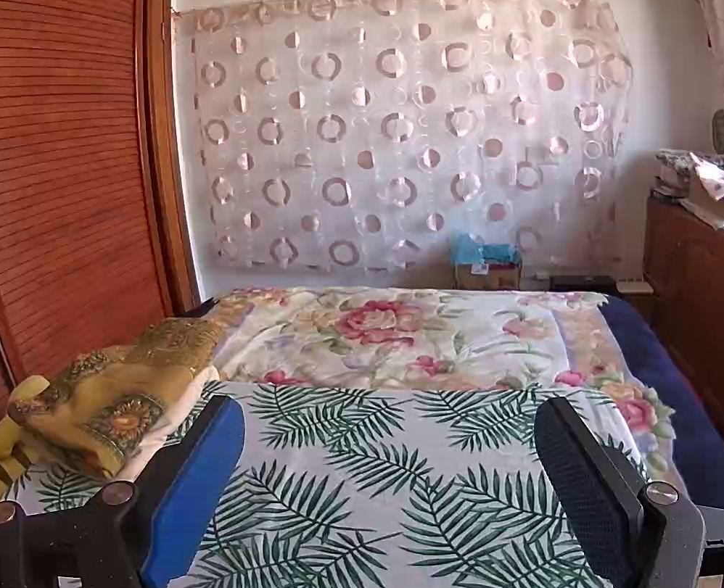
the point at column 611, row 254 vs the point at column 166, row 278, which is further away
The point at column 611, row 254.
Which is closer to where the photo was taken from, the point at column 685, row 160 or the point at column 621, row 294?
The point at column 685, row 160.
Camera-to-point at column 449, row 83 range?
1.86 meters.
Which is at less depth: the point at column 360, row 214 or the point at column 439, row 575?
The point at column 439, row 575.
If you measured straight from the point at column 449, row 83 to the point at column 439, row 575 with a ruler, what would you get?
1.98 meters.
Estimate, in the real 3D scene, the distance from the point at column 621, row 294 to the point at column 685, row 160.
0.68 meters.
